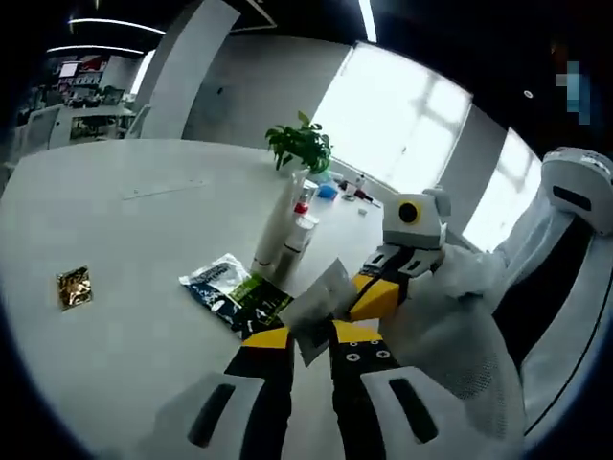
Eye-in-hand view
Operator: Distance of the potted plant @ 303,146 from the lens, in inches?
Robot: 38in or so.
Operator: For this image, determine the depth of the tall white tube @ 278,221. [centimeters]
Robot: It's roughly 28cm from the lens.
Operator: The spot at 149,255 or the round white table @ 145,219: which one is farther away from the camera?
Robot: The round white table @ 145,219 sits farther back.
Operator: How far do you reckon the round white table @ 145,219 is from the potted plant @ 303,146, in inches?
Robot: My estimate is 33in.
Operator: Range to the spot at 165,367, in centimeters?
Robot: Roughly 13cm from the viewpoint.
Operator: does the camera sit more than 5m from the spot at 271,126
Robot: No.
